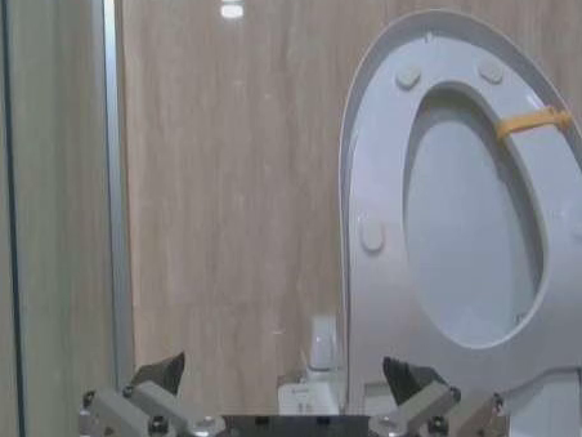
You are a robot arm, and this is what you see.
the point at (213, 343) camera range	87.9 centimetres
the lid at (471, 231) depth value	68.2 centimetres
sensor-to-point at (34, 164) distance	55.1 centimetres
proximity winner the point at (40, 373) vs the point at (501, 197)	The point at (40, 373)
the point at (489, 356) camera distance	57.7 centimetres
